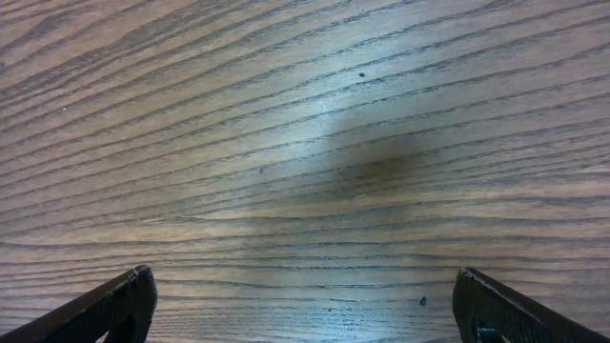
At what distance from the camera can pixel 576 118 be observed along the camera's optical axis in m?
0.13

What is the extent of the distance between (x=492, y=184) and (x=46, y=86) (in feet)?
0.78

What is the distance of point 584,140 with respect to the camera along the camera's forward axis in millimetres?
127

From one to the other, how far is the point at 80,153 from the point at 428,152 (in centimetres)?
18.5

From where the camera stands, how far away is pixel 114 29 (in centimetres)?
16.0

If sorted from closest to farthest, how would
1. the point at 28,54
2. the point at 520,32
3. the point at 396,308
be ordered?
the point at 520,32, the point at 396,308, the point at 28,54

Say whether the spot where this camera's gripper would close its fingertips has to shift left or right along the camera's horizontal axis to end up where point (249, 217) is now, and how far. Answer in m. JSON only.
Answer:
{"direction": "left", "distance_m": 0.027}

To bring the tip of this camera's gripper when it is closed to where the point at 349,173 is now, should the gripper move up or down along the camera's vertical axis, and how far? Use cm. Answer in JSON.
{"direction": "up", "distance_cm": 3.3}

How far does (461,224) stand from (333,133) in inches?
2.82

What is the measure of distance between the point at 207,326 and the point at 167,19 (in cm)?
16.4

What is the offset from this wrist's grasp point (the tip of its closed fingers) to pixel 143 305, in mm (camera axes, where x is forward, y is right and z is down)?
(-6, -46, 4)

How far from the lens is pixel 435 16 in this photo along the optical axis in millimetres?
132

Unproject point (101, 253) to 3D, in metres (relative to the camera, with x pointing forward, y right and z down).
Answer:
(0.178, -0.117, 0.049)

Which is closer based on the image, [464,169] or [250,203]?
[464,169]

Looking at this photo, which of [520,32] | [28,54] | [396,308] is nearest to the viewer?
[520,32]

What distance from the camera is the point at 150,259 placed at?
0.17 meters

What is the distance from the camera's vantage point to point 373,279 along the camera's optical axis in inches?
5.92

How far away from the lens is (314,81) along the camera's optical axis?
14.5 cm

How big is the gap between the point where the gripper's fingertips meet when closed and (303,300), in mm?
71

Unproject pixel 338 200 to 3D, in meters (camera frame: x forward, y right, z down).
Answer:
(0.149, 0.018, 0.015)

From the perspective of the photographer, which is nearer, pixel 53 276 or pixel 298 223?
pixel 298 223

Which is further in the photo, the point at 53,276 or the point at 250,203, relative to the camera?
the point at 53,276

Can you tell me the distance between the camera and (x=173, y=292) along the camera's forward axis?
0.17 metres

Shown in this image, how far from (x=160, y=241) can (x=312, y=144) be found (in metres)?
0.10

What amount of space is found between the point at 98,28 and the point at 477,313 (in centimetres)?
20.8

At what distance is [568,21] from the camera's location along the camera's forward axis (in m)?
0.12

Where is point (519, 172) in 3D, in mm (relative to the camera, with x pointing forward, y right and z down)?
(133, 94, 1)
